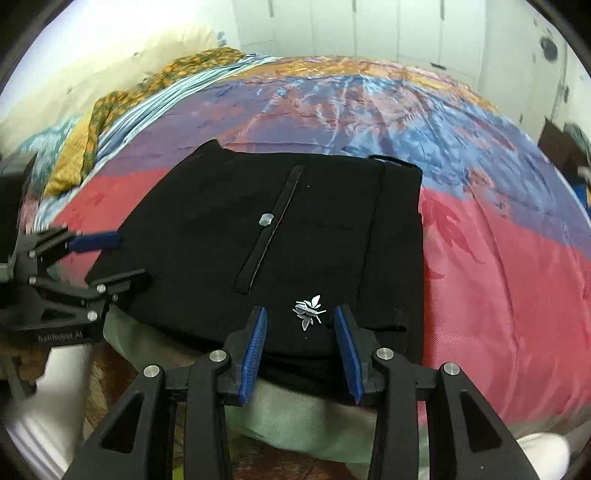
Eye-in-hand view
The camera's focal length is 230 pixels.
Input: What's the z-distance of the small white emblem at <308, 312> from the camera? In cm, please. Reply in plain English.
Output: The range from the camera to the small white emblem at <308, 312> is 12.7 centimeters.
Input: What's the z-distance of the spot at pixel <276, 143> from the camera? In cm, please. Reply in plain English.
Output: The range from the camera to the spot at pixel <276, 143> is 34.0 centimeters.
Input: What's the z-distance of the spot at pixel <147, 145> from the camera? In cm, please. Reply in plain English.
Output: The range from the camera to the spot at pixel <147, 145> is 44.1 centimeters.
